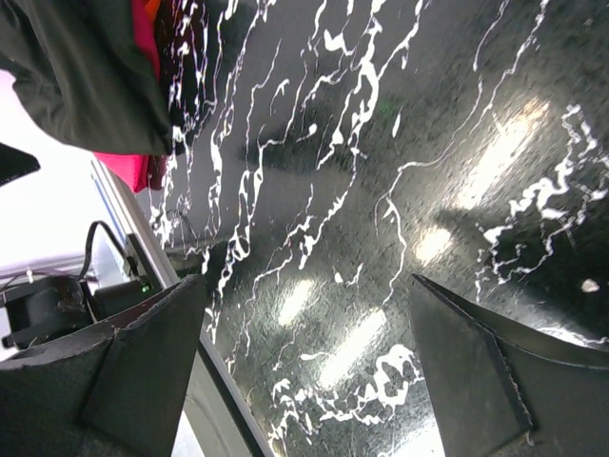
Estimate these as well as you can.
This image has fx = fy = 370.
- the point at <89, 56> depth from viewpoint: 328 millimeters
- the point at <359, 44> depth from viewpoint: 187 millimeters
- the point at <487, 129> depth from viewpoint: 148 millimeters
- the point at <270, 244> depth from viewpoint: 275 millimeters
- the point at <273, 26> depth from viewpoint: 233 millimeters
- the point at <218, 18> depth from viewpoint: 278 millimeters
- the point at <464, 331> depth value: 94 millimeters
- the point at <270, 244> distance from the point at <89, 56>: 240 millimeters
